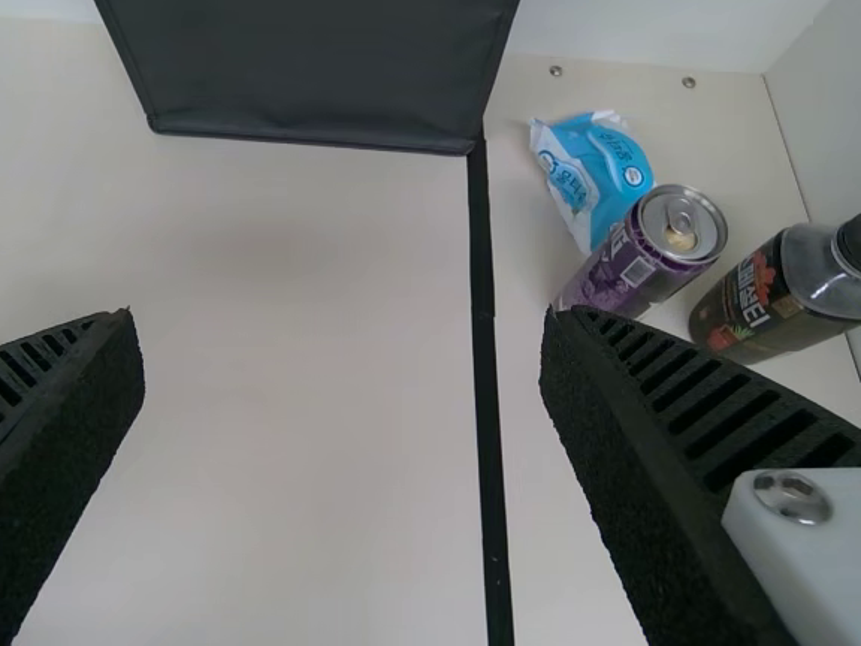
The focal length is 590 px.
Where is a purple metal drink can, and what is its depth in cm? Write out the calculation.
Position in the image: (670, 238)
Opposite edges: (610, 233), (674, 292)
Apparent size = √((674 − 610)² + (292 − 233)²) = 87 px
Real size ≈ 5.2 cm
Depth = focal length × real size ÷ apparent size = 590 × 5.2 ÷ 87 = 35.3 cm
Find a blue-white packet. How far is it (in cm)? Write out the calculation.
Position in the image: (597, 168)
Opposite edges: (550, 192), (638, 148)
Apparent size = √((638 − 550)² + (192 − 148)²) = 98 px
Real size ≈ 8.0 cm
Depth = focal length × real size ÷ apparent size = 590 × 8.0 ÷ 98 = 48.2 cm
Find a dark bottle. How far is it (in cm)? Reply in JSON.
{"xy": [789, 295], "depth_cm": 36.9}
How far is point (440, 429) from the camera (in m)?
0.43
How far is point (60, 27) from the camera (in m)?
0.57
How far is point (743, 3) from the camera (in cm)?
53.6
